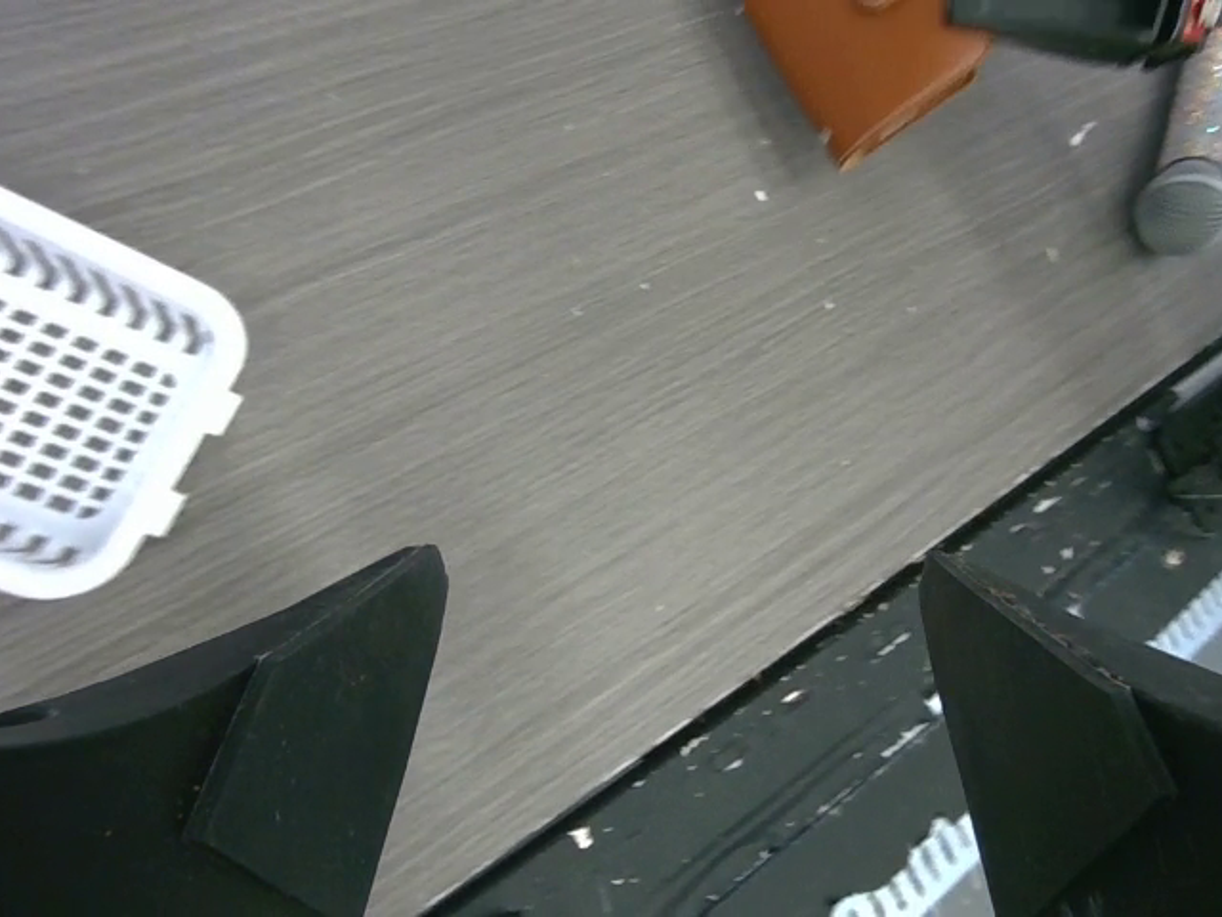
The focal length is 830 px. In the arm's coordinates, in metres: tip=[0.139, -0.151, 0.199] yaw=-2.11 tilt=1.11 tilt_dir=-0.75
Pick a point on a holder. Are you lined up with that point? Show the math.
Holder: at (863, 67)
Spot straight below the gripper: (494, 596)
Error right in the picture ≈ 0.137 m
Error up in the picture ≈ 0.227 m
Picture right, in the arm's axes = (cos(yaw), sin(yaw)) = (cos(-2.11), sin(-2.11)) = (-0.513, -0.858)
Picture up, in the arm's axes = (-sin(yaw), cos(yaw)) = (0.858, -0.513)
Move = error right × picture right + error up × picture up = 0.137 × (-0.513, -0.858) + 0.227 × (0.858, -0.513) = (0.124, -0.234) m
Goal = tip + move = (0.139, -0.151) + (0.124, -0.234) = (0.263, -0.385) m
Length of the move = √(0.124² + (-0.234)²) = 0.265 m
Lined up (within 0.02 m)? 0.265 ≥ 0.02, so no
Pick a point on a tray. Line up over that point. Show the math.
Tray: at (29, 430)
Spot straight below the gripper: (494, 596)
Error right in the picture ≈ -0.154 m
Error up in the picture ≈ 0.050 m
Picture right, in the arm's axes = (cos(yaw), sin(yaw)) = (cos(-2.11), sin(-2.11)) = (-0.513, -0.858)
Picture up, in the arm's axes = (-sin(yaw), cos(yaw)) = (0.858, -0.513)
Move = error right × picture right + error up × picture up = -0.154 × (-0.513, -0.858) + 0.050 × (0.858, -0.513) = (0.122, 0.106) m
Goal = tip + move = (0.139, -0.151) + (0.122, 0.106) = (0.261, -0.045) m
Length of the move = √(0.122² + 0.106²) = 0.162 m
Lined up before moving (within 0.02 m)? 0.162 ≥ 0.02, so no
